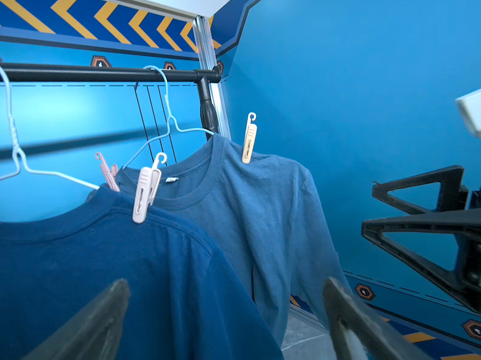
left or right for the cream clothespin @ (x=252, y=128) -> right
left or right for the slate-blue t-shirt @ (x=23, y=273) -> left
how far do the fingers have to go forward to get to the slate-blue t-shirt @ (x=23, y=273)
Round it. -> 10 centimeters
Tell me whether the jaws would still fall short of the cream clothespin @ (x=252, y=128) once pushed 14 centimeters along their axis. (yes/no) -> yes
